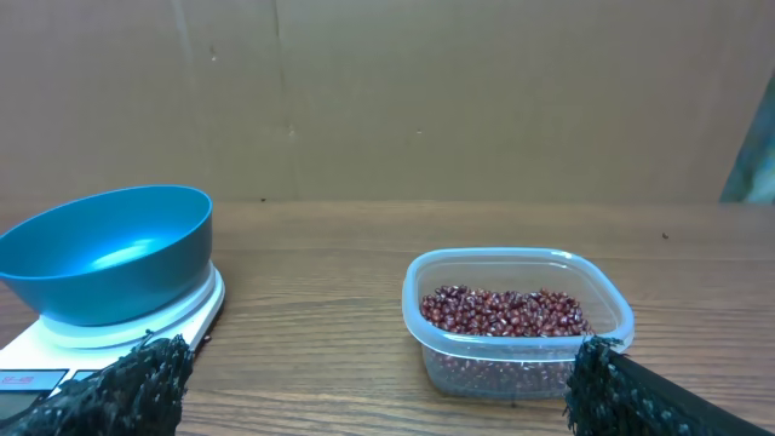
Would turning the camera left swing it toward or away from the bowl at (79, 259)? toward
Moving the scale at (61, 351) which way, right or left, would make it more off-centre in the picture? left
